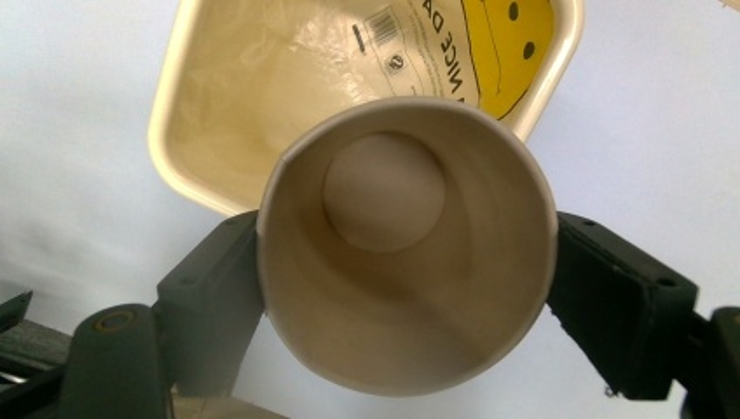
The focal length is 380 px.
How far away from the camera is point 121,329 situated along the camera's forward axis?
2.39 inches

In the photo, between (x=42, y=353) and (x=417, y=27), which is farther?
(x=42, y=353)

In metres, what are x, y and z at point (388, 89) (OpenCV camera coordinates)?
(0.015, -0.093, 0.296)

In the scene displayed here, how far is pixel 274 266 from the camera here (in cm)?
9.3

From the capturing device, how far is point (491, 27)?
0.21 meters

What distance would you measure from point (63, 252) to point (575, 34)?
419 mm

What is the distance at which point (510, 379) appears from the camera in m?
0.37

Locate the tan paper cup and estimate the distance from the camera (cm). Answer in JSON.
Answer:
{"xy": [405, 254], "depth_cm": 17.4}

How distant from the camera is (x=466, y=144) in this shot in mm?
103

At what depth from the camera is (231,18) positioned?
7.29 inches

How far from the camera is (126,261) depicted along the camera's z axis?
340 millimetres

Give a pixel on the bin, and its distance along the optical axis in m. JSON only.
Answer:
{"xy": [227, 96], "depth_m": 0.226}

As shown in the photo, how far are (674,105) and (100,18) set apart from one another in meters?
0.46

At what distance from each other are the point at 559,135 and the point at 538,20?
164 mm

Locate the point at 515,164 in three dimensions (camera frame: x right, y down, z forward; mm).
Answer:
(34, -10, 87)

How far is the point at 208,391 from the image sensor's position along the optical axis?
0.07 m

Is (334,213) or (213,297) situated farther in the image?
(334,213)

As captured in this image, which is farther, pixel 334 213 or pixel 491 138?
pixel 334 213

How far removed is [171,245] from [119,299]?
78 mm
